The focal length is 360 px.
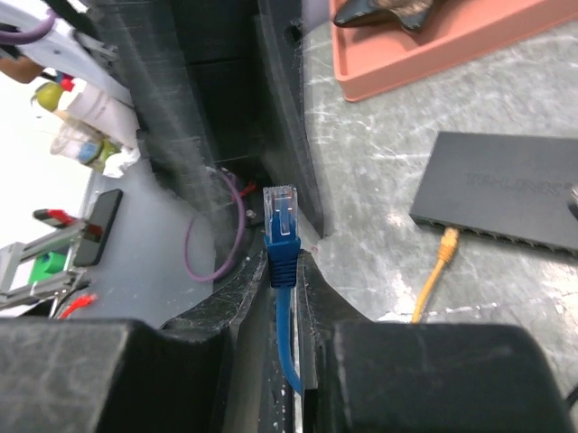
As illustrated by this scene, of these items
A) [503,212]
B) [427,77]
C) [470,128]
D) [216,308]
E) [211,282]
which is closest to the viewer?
[216,308]

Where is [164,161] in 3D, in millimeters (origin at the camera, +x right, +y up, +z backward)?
(-59, 24, -159)

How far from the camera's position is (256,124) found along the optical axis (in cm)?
18.3

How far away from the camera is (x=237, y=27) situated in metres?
0.15

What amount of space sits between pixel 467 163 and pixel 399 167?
0.08 meters

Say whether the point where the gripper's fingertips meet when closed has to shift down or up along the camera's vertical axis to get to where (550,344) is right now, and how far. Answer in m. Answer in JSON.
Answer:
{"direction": "down", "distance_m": 0.084}

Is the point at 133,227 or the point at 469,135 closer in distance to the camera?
the point at 469,135

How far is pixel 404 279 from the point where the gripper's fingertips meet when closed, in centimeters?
24.7

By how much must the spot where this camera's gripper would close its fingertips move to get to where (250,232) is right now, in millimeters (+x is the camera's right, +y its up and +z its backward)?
(-58, -7, -353)

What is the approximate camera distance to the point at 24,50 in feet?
1.28

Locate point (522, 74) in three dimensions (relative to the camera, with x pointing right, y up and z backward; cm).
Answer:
(24.4, 15.1, -37.8)

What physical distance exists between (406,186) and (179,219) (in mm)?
385

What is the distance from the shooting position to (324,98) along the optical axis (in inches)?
21.00

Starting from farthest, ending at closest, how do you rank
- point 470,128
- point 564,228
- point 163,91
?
point 470,128 → point 564,228 → point 163,91

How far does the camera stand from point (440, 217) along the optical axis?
0.34m

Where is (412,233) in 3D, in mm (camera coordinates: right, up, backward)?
(123, -20, -376)

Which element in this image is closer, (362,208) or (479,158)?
(479,158)

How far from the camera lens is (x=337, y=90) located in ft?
1.73

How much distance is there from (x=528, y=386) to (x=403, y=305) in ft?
1.12

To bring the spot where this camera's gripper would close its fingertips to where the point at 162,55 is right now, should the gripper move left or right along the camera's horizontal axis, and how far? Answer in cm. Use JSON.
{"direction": "left", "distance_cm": 4.3}

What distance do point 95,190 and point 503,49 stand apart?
2.779 ft

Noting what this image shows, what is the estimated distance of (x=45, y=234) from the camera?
866 millimetres

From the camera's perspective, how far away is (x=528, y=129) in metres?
0.35

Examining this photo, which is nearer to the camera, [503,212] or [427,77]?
[503,212]

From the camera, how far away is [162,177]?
0.17 m

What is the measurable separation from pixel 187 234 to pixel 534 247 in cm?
47.0

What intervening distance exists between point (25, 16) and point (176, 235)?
0.36 m
